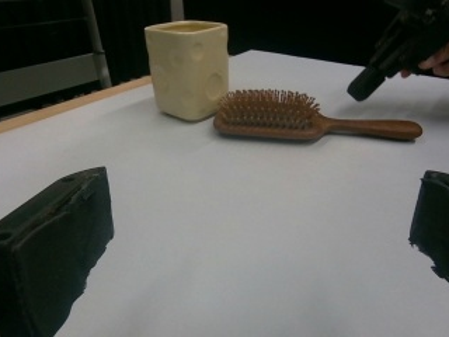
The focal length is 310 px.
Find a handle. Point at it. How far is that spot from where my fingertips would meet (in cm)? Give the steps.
Where the fingertips would meet: at (258, 188), depth ≈ 11.4 cm
Handle: at (403, 129), depth ≈ 34.6 cm
Ahead = object depth − fingertip depth = 34.6 − 11.4 = 23.2 cm
Right of the fingertips ≈ 18.5 cm
Down from the fingertips ≈ -5.2 cm
Distance = √(ahead² + right² + down²) = √(23.2² + 18.5² + (-5.2)²) = 30.1 cm
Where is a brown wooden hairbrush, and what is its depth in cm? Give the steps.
Pixel: (260, 113)
Edge pixels: (218, 110), (417, 123)
Size in the image = √((417 − 218)² + (123 − 110)²) = 199 px
True size ≈ 23.1 cm
Distance = focal length × true size / size in the image = 310 × 23.1 / 199 = 36.0 cm
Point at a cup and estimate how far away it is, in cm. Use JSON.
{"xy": [185, 44], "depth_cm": 33.9}
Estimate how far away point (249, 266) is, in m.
0.207
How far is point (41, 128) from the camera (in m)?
0.393
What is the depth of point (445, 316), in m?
0.176
